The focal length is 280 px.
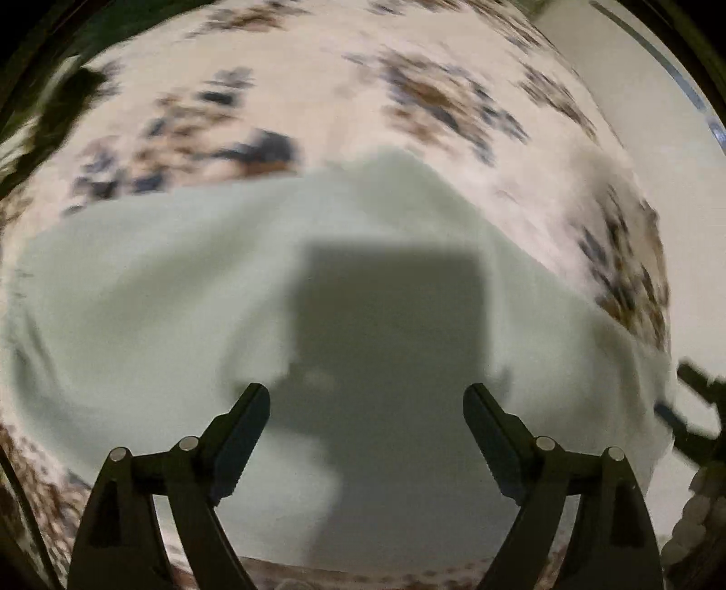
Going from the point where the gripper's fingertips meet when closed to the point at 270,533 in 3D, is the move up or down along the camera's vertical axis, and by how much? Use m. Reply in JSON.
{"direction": "down", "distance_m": 0.126}

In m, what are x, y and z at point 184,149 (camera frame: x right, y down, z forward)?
(-0.155, -0.135, 0.173)

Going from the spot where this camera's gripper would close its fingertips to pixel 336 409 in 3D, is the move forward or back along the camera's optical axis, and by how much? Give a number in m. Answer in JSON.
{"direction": "forward", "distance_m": 0.034}

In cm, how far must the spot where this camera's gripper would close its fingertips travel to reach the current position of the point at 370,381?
4.2

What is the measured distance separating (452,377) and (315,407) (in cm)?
9.2

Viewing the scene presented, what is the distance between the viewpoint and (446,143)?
0.215 meters

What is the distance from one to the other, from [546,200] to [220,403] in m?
0.337

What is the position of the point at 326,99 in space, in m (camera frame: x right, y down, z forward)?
(-0.036, -0.193, 0.205)

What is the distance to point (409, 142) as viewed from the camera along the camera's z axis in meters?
0.208

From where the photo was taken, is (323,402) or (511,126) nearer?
(323,402)

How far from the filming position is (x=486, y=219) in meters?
0.205

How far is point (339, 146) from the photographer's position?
0.197 m

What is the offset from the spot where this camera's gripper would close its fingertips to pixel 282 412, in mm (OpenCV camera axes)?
(-51, 30, 28)

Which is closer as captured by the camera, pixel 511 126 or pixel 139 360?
pixel 139 360

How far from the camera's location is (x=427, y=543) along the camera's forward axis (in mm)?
158

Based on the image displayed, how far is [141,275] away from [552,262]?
1.119 feet

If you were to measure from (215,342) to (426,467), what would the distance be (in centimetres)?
16.3

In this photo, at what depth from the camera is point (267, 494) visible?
147 mm

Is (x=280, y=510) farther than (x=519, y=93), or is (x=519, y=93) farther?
(x=519, y=93)

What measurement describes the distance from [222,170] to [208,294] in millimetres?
99

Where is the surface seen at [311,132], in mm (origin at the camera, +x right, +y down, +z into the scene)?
(-44, -145, 195)

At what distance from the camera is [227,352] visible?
0.517ft

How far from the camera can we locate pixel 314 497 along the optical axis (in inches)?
5.98

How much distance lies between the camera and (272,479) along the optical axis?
149 millimetres

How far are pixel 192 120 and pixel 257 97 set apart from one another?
0.065 m
